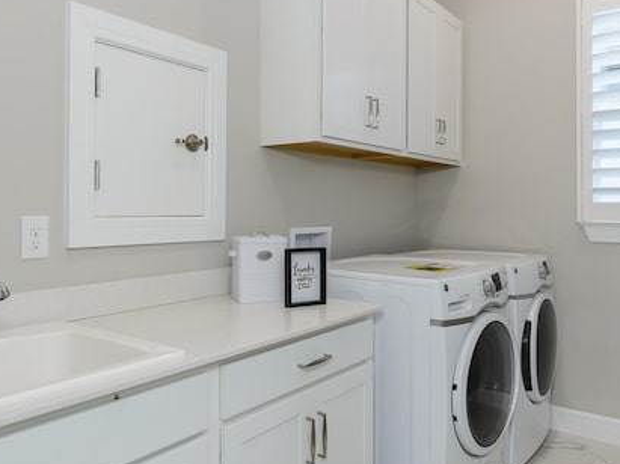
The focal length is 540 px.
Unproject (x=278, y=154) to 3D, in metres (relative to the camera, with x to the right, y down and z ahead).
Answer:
(-0.13, -0.32, 2.23)

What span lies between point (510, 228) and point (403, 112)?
0.95 m

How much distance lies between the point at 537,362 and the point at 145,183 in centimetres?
186

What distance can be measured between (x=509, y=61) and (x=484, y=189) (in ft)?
2.32

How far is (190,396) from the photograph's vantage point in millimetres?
1177

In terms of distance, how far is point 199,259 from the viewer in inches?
75.3

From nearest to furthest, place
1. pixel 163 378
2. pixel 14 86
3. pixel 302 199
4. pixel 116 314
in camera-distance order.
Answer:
1. pixel 163 378
2. pixel 14 86
3. pixel 116 314
4. pixel 302 199

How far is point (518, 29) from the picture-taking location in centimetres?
285

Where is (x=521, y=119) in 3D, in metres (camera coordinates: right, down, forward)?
(1.13, -0.60, 2.86)

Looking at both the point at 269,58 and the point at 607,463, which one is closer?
the point at 269,58

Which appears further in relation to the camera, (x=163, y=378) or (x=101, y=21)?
(x=101, y=21)

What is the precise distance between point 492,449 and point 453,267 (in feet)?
2.25

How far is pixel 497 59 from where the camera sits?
115 inches

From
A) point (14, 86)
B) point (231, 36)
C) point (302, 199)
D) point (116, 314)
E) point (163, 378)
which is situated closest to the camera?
point (163, 378)

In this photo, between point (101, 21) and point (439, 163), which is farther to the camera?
point (439, 163)

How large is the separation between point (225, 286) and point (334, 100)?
31.9 inches

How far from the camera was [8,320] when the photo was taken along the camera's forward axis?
4.60ft

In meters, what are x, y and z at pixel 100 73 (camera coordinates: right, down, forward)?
(-0.61, -0.47, 1.57)

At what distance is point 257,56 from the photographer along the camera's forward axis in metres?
2.08

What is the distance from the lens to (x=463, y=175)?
3.07 m

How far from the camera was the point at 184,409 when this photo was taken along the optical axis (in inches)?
45.9

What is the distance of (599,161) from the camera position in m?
2.59

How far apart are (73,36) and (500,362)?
1.87 meters
